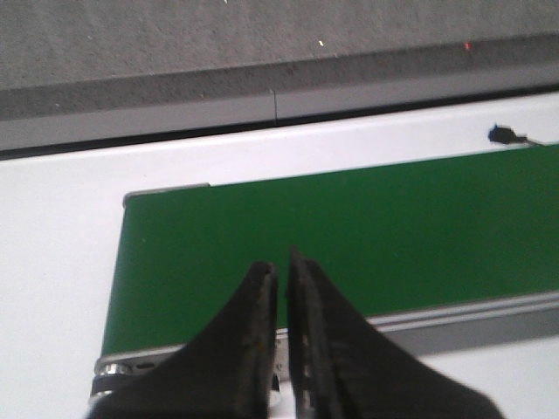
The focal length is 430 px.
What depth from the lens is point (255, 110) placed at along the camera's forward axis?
0.56m

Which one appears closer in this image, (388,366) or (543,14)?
(388,366)

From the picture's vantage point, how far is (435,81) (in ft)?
1.85

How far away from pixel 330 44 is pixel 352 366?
50.5 cm

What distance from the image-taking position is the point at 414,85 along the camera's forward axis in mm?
562

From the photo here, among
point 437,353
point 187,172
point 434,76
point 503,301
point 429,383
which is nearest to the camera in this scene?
point 429,383

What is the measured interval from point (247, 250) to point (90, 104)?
0.976 ft

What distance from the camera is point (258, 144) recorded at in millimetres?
552

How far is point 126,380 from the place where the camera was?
276 millimetres

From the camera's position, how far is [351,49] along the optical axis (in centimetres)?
51.6

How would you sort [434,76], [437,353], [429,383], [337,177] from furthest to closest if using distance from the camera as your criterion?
1. [434,76]
2. [337,177]
3. [437,353]
4. [429,383]

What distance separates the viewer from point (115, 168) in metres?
0.53

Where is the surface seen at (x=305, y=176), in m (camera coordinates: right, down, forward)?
(0.024, -0.013, 0.403)

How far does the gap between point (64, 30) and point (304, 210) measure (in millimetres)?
419

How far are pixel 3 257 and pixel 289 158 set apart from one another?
323 millimetres

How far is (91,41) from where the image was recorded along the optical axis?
0.55 m

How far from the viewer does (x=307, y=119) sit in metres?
0.58

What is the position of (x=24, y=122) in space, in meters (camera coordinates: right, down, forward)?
(-0.307, -0.081, 0.518)

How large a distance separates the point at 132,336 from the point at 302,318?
0.24 metres

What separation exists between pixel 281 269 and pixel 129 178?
266mm

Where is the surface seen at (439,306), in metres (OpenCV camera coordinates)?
(0.113, 0.083, 0.306)

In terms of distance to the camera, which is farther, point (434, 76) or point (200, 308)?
point (434, 76)
